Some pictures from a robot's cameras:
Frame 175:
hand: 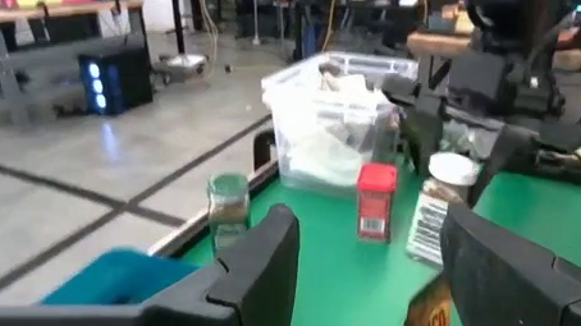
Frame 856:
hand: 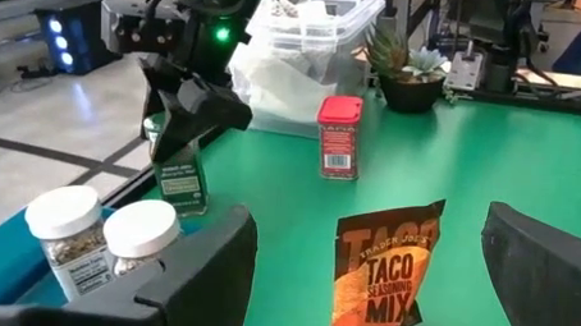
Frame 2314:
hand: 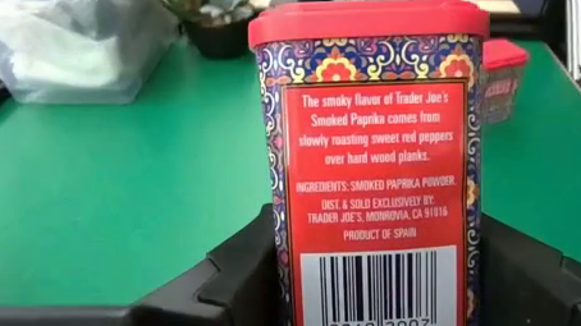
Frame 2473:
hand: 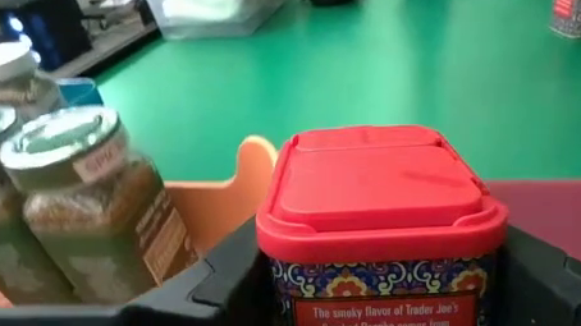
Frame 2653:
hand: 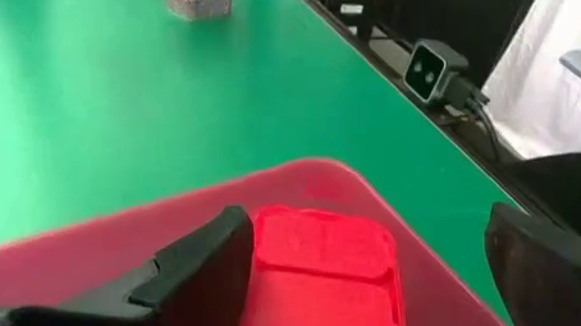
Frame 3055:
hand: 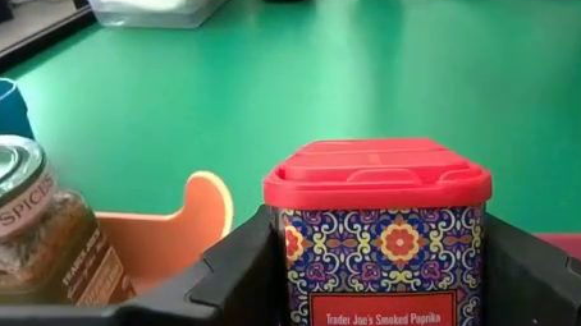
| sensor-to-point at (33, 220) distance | 0.5 ft |
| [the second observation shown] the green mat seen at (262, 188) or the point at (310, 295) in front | the point at (310, 295) |
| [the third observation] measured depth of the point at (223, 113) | 1.7 ft |
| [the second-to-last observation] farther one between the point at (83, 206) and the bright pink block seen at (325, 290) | the point at (83, 206) |
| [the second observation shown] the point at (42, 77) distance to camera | 11.4 ft |
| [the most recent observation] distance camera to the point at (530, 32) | 1.6 ft |
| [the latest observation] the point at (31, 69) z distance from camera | 1.6 ft |
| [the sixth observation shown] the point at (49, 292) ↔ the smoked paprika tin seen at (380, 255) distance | 0.5 ft |
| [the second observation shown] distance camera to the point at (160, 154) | 1.3 ft |
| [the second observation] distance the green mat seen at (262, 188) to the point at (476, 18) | 1.3 ft |
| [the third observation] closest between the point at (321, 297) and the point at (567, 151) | the point at (321, 297) |
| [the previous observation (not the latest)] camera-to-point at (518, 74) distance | 5.1 ft |
